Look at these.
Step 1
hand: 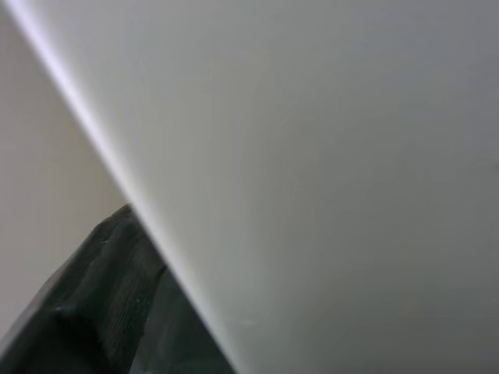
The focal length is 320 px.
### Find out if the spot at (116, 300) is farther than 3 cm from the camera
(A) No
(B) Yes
B

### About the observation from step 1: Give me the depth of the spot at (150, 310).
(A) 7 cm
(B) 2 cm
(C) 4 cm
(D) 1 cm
A

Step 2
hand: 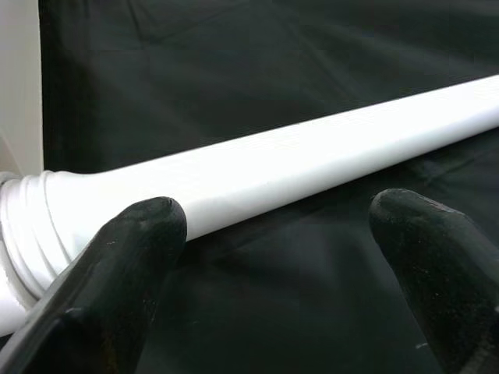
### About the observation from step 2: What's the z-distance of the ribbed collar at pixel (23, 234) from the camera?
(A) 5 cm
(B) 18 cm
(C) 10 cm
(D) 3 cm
C

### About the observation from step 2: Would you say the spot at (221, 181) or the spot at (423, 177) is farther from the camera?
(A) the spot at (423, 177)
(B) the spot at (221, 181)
A

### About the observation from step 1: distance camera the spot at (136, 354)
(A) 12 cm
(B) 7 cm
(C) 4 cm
B

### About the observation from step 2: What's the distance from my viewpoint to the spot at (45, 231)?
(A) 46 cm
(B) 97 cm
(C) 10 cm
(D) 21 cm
C

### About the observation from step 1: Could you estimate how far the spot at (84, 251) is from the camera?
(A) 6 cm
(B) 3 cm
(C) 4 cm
A

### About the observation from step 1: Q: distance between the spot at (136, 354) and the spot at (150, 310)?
1 cm

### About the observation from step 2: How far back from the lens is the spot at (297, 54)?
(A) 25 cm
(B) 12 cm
A

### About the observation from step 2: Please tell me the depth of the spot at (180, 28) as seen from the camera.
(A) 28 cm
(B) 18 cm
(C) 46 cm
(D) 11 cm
A

